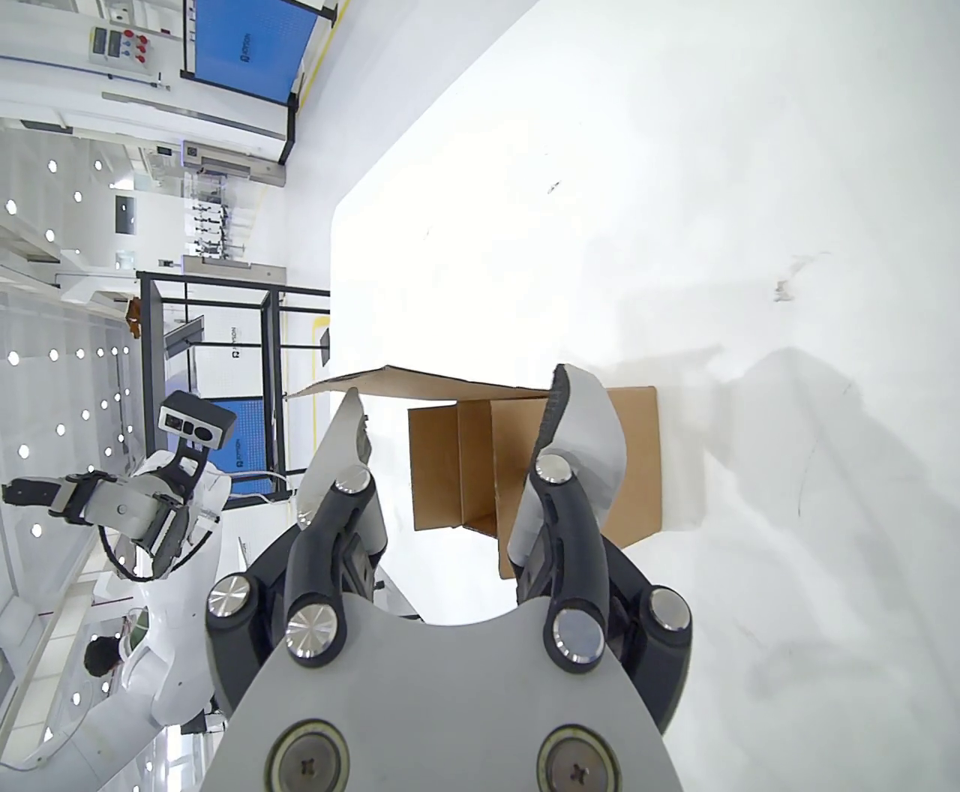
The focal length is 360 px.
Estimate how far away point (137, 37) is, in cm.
245.3
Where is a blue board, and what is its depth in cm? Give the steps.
Pixel: (251, 45)
Edge pixels: (196, 26), (301, 57)
Apparent size = √((301 - 196)² + (57 - 26)²) = 109 px
Real size ≈ 72.6 cm
Distance = focal length · real size / apparent size = 360 · 72.6 / 109 = 239.8 cm
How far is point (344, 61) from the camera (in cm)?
228.4
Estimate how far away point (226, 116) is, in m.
2.893
